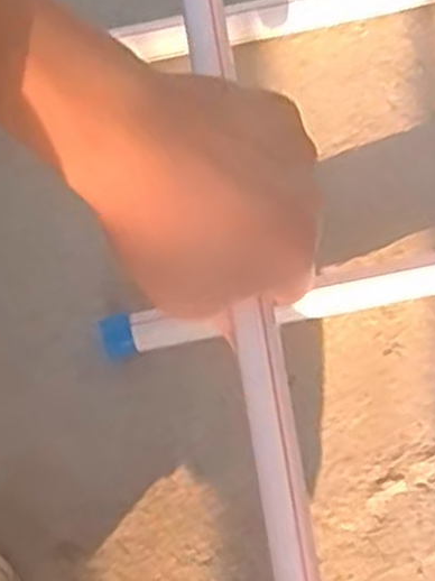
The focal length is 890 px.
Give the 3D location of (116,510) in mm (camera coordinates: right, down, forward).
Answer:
(-64, 139, 556)

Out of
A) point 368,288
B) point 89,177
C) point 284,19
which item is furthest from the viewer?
point 284,19

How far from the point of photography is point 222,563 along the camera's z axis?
539 millimetres

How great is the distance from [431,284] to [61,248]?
241mm

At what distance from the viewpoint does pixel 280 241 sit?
378 millimetres

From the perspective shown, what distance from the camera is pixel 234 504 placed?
54.9cm

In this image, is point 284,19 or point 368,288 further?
point 284,19

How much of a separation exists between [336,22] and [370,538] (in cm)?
35.2

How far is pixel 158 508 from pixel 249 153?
0.268 meters

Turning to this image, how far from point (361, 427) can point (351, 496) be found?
44mm

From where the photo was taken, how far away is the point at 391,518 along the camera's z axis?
542mm

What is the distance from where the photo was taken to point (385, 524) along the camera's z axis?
54.2 centimetres

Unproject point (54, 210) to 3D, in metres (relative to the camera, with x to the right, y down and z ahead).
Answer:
(-0.108, -0.052, 0.605)

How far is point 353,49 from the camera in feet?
2.099

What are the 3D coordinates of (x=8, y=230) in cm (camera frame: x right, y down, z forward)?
(-14.0, -3.9, 60.9)

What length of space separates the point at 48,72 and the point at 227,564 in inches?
12.84

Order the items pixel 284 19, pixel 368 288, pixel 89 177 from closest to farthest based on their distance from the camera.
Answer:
pixel 89 177 → pixel 368 288 → pixel 284 19

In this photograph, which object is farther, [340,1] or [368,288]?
[340,1]

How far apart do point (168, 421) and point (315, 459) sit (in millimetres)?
97

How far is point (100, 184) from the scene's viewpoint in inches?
14.28

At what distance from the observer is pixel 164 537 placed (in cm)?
54.8

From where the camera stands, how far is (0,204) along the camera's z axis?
0.616 metres
